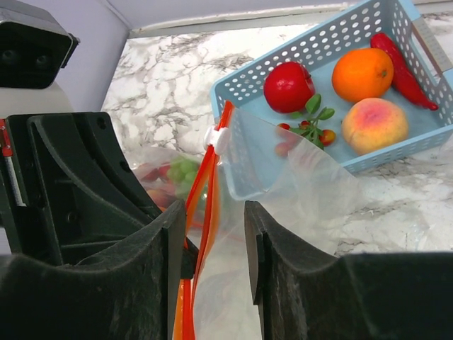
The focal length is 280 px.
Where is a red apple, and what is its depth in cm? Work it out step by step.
Position in the image: (289, 86)
Edge pixels: (280, 63), (296, 111)
Apparent size = √((296 - 280)² + (111 - 63)²) = 51 px
True size ≈ 7.6 cm
Distance from the camera = focal length · true size / apparent size = 280 · 7.6 / 51 = 41.7 cm
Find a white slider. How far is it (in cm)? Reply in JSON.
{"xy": [218, 139], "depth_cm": 15.0}
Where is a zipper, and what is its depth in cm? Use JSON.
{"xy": [210, 203], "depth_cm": 16.0}
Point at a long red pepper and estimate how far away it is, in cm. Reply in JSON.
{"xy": [402, 64], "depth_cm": 38.3}
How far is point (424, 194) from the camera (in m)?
0.35
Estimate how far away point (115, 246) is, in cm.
8.8
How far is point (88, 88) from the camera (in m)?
0.76
